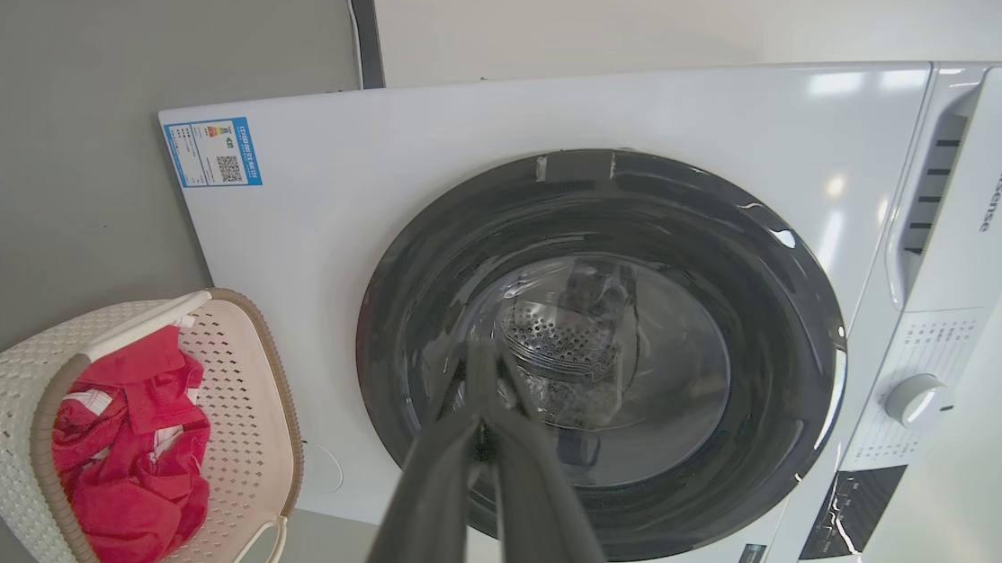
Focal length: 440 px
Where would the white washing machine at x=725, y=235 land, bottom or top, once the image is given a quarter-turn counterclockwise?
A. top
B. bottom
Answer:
A. top
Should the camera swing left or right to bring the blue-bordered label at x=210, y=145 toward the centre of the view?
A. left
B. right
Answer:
A. left
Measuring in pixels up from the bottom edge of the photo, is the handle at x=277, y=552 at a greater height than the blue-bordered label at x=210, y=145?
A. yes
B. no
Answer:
B. no
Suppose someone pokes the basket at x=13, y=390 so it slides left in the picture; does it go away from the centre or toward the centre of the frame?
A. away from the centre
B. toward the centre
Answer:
A. away from the centre
